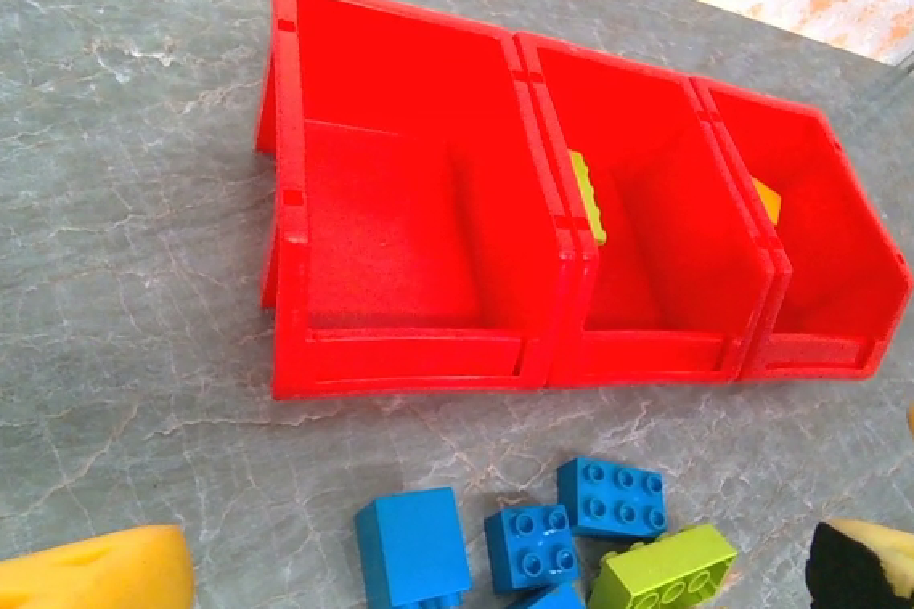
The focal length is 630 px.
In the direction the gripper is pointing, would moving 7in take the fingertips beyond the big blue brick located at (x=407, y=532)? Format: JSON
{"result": true}

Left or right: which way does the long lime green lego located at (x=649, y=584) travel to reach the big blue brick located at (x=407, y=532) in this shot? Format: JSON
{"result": "left"}

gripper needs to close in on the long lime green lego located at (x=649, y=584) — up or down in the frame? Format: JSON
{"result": "down"}

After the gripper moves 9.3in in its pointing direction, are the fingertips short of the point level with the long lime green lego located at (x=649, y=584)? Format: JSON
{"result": false}

